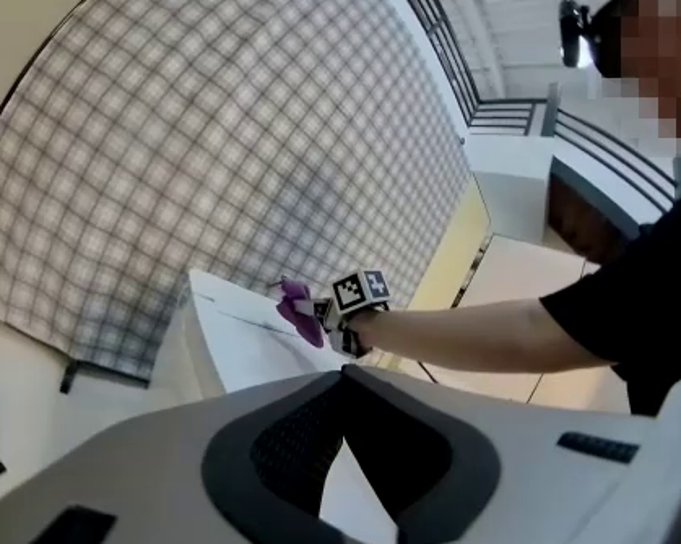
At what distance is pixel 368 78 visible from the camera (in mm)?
811

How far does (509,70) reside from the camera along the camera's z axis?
3.258 meters

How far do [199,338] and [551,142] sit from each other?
145.04 inches

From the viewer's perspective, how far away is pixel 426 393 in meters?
0.086

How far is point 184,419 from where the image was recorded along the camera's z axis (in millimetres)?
65

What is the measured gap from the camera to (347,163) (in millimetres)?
897

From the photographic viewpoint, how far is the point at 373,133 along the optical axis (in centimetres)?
92.4

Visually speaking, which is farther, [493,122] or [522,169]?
[493,122]

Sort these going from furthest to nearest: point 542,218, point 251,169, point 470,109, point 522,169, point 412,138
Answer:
point 470,109 → point 542,218 → point 522,169 → point 412,138 → point 251,169

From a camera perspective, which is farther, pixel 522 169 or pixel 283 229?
pixel 522 169

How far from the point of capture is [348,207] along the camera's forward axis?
983 mm

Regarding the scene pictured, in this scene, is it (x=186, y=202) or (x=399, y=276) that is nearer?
(x=186, y=202)

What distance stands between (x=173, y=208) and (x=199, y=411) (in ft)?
2.296

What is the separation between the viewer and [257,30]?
1.731ft

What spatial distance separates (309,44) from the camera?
63.6 centimetres

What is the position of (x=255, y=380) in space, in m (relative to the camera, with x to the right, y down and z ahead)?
(-0.125, 0.164, 0.341)

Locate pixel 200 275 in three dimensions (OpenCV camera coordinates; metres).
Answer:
(-0.347, 0.012, 0.561)

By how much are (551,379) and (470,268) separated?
3.993 ft

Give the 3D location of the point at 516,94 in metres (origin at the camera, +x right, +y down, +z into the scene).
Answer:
(3.592, -3.529, 3.580)

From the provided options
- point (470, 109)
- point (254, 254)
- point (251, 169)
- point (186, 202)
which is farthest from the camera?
point (470, 109)

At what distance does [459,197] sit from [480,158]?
1.651 m

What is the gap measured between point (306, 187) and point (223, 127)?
338 mm

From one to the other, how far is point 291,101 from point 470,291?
2164 millimetres
